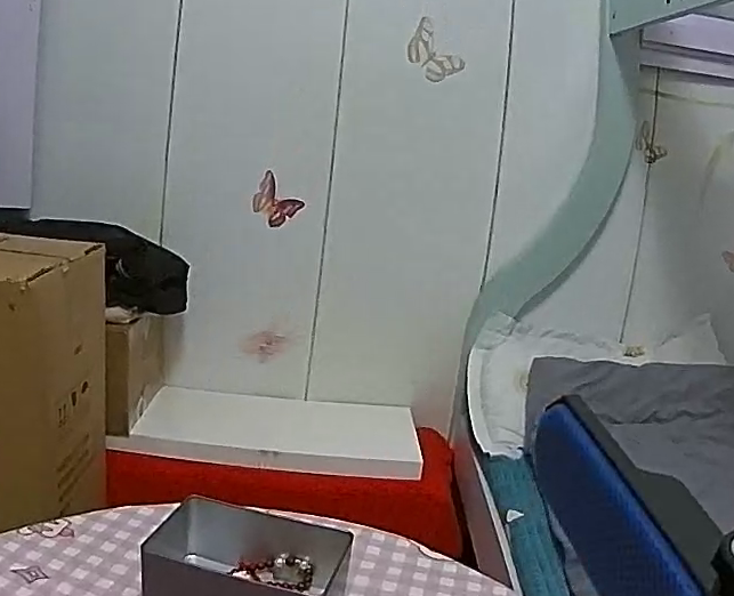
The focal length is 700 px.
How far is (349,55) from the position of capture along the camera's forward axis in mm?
1563

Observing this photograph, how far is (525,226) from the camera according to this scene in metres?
1.67

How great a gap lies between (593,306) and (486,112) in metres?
0.55

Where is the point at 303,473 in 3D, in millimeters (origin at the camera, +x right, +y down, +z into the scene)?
(-126, 370, 1457)

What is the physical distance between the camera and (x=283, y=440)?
59.96 inches

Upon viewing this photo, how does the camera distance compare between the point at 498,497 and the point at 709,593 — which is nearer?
the point at 709,593

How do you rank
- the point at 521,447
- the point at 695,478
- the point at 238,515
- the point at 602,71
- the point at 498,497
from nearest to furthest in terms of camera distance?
the point at 238,515 < the point at 695,478 < the point at 498,497 < the point at 521,447 < the point at 602,71

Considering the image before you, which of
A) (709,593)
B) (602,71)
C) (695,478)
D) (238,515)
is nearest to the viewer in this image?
(709,593)

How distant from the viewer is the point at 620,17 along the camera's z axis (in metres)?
1.45

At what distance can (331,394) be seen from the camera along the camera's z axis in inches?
69.45

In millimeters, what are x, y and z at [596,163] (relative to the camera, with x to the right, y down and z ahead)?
(558, -305, 1617)

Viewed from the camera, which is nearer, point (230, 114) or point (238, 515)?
point (238, 515)

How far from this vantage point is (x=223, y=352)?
172.7 centimetres

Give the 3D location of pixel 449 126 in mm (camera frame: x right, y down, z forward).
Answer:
(197, -395, 1611)

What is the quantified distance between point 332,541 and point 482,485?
0.90 meters

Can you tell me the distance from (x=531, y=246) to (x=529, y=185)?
5.65 inches

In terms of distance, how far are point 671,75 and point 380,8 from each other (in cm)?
74.8

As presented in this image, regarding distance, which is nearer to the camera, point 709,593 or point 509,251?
point 709,593

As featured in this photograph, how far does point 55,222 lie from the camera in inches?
60.34

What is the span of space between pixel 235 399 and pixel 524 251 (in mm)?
784

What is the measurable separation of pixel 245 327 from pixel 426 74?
74.3cm

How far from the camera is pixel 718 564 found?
0.256ft

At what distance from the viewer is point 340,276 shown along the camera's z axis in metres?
1.69
